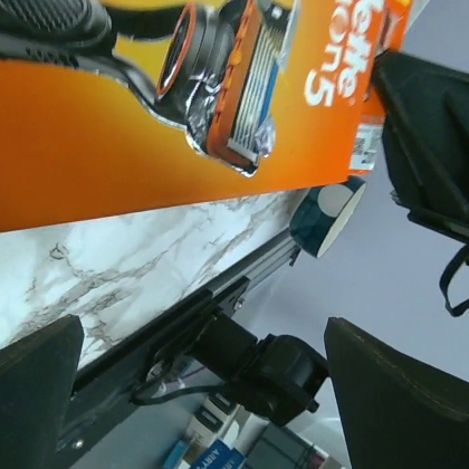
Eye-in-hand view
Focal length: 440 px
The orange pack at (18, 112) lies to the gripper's left.
